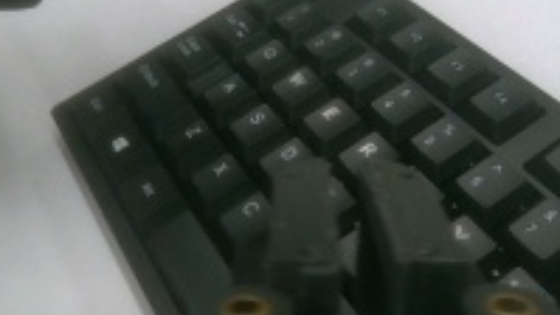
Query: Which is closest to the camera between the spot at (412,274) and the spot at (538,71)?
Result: The spot at (412,274)
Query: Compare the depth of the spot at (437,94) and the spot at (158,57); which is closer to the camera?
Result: The spot at (437,94)
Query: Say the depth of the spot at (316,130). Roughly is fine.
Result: 18 cm
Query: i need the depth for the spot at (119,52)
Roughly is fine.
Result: 26 cm
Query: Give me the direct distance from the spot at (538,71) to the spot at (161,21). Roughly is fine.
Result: 16 cm
